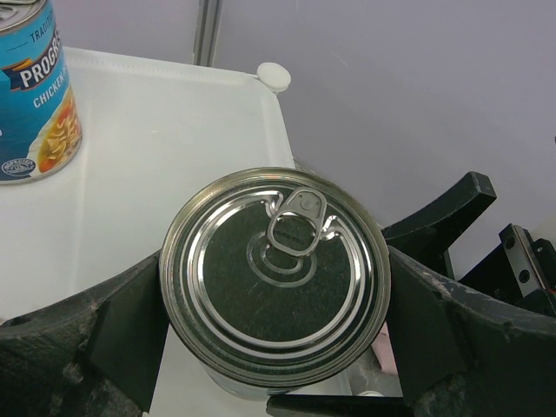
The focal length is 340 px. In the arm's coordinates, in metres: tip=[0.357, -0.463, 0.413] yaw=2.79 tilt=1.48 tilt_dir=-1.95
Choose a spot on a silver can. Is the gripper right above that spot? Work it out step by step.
Silver can: at (274, 267)
Spot straight below the gripper: (278, 251)
Gap right in the image ≈ -0.011 m
Gap up in the image ≈ -0.023 m
Image right, in the arm's axes = (cos(yaw), sin(yaw)) = (cos(2.79), sin(2.79)) = (-0.939, 0.344)
Image up, in the arm's axes = (-sin(yaw), cos(yaw)) = (-0.344, -0.939)
Move = gap right × image right + gap up × image up = -0.011 × (-0.939, 0.344) + (-0.023) × (-0.344, -0.939) = (0.018, 0.018) m
Goal = tip + move = (0.357, -0.463) + (0.018, 0.018) = (0.375, -0.445) m
Distance to move = √(0.018² + 0.018²) = 0.025 m
Lined up (within 0.02 m)? 0.025 ≥ 0.02, so no
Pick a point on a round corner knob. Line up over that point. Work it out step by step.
Round corner knob: at (273, 74)
Spot straight below the gripper: (278, 251)
Gap right in the image ≈ 0.017 m
Gap up in the image ≈ 0.233 m
Image right, in the arm's axes = (cos(yaw), sin(yaw)) = (cos(2.79), sin(2.79)) = (-0.939, 0.344)
Image up, in the arm's axes = (-sin(yaw), cos(yaw)) = (-0.344, -0.939)
Move = gap right × image right + gap up × image up = 0.017 × (-0.939, 0.344) + 0.233 × (-0.344, -0.939) = (-0.096, -0.213) m
Goal = tip + move = (0.357, -0.463) + (-0.096, -0.213) = (0.261, -0.676) m
Distance to move = √((-0.096)² + (-0.213)²) = 0.234 m
Lined up before the move (within 0.02 m)? 0.234 ≥ 0.02, so no
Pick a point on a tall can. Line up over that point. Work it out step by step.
Tall can: at (41, 132)
Spot straight below the gripper: (278, 251)
Gap right in the image ≈ -0.131 m
Gap up in the image ≈ 0.080 m
Image right, in the arm's axes = (cos(yaw), sin(yaw)) = (cos(2.79), sin(2.79)) = (-0.939, 0.344)
Image up, in the arm's axes = (-sin(yaw), cos(yaw)) = (-0.344, -0.939)
Move = gap right × image right + gap up × image up = -0.131 × (-0.939, 0.344) + 0.080 × (-0.344, -0.939) = (0.095, -0.120) m
Goal = tip + move = (0.357, -0.463) + (0.095, -0.120) = (0.452, -0.583) m
Distance to move = √(0.095² + (-0.120)²) = 0.153 m
Lined up before the move (within 0.02 m)? 0.153 ≥ 0.02, so no
